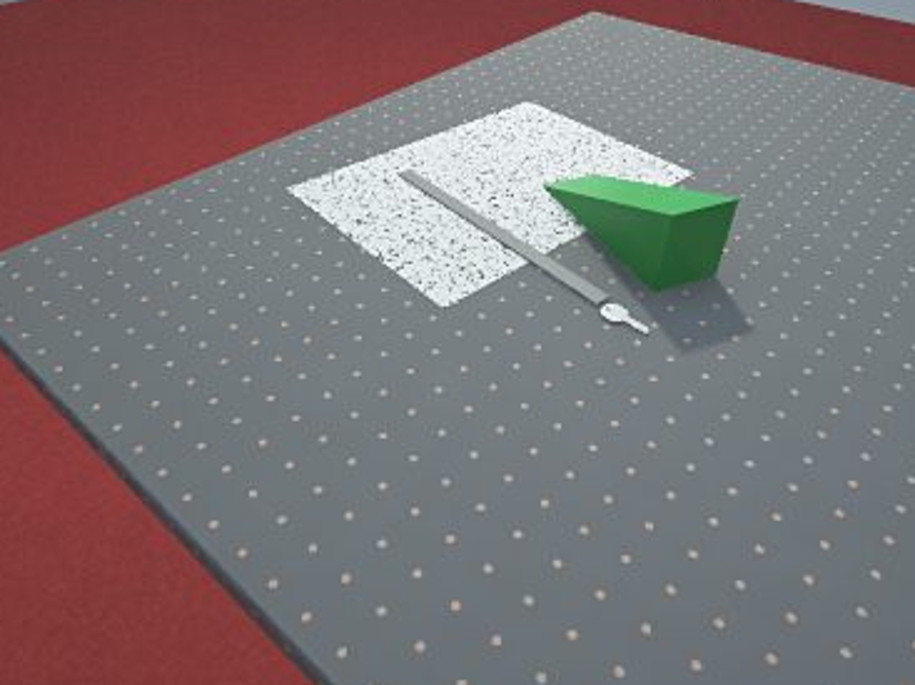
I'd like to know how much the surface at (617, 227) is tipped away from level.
90 deg
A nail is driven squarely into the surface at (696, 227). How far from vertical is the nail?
90 deg
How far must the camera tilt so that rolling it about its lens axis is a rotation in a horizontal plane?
47 deg
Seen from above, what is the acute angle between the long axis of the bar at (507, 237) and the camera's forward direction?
40 deg
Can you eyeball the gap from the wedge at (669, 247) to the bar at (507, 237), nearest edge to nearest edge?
4.1cm
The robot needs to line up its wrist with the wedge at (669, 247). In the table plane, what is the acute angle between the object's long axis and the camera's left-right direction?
67 deg
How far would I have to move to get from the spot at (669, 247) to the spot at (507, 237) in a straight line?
15.6cm
